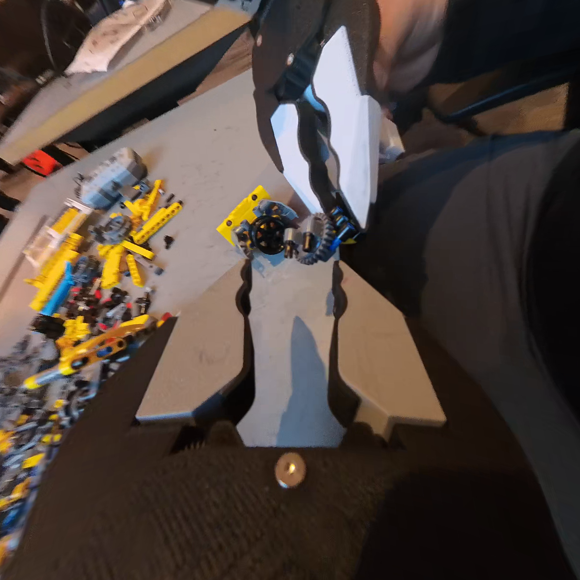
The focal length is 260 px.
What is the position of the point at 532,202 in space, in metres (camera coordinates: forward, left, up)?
(0.235, -0.222, 0.080)

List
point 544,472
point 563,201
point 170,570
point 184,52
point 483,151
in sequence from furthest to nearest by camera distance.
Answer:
point 184,52 > point 483,151 > point 563,201 > point 544,472 > point 170,570

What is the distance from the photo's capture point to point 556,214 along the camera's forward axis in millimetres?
203

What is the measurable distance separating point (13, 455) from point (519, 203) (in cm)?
54.2

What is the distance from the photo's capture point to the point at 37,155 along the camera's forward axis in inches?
106.14

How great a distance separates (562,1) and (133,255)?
440mm

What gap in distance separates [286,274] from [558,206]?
0.222 m

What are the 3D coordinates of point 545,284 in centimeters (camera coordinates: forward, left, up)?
(19.5, -19.3, 0.4)

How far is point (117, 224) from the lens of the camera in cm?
34.0

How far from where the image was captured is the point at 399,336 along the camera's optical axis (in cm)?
8.4

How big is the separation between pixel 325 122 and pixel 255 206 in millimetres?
87

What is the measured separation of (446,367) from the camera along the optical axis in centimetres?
7.4

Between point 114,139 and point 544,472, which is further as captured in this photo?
point 114,139

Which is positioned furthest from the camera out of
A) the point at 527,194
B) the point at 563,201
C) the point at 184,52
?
the point at 184,52

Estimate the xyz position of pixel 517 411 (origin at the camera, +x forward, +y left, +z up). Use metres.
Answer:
(0.194, -0.169, -0.090)

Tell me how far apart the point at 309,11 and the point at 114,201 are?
0.403 m

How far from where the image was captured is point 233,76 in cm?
43.1

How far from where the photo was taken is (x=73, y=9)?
68.8 cm

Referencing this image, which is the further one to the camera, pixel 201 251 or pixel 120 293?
pixel 120 293

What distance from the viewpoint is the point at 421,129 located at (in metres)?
1.081

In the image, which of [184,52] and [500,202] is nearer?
[500,202]

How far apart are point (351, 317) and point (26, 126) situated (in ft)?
2.714

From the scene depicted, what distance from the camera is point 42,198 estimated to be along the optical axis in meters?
0.583
